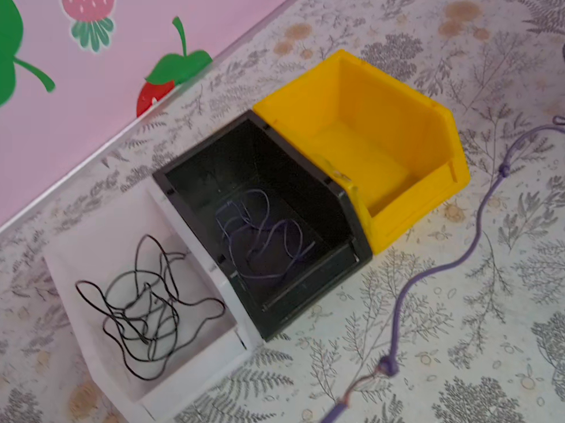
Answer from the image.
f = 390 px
**how wide the black plastic bin near <247, 159> is?**
About 0.118 meters

**What size is the black plastic bin near <247, 159> along its longest edge?**
About 0.182 meters

**What depth would a depth sensor at the camera report for the black plastic bin near <247, 159>?**
About 0.422 meters

